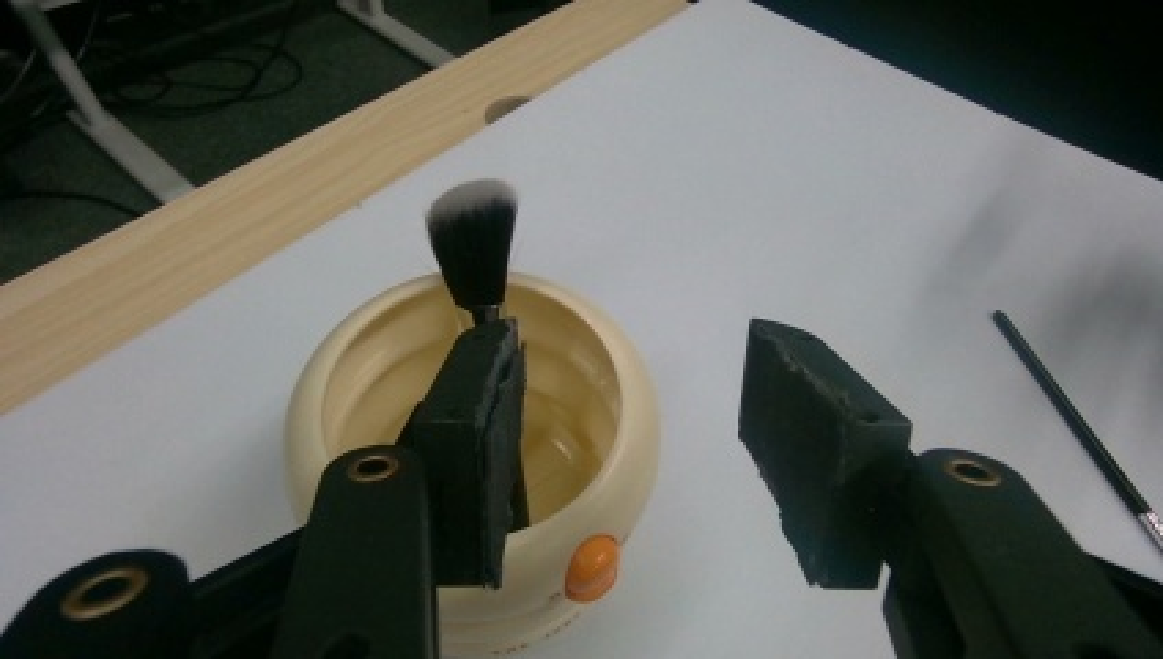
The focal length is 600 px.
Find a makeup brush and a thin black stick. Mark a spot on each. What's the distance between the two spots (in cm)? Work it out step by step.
Makeup brush: pixel (473, 210), depth ≈ 15.9 cm
Thin black stick: pixel (1125, 484), depth ≈ 27.1 cm
Gap across the image ≈ 29.6 cm
Depth gap = 27.1 - 15.9 = 11.2 cm
Total distance = √(gap across the image² + depth gap²) = √(29.6² + 11.2²) = 31.6 cm
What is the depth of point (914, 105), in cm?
44.6
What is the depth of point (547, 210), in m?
0.34
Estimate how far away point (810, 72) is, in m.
0.46
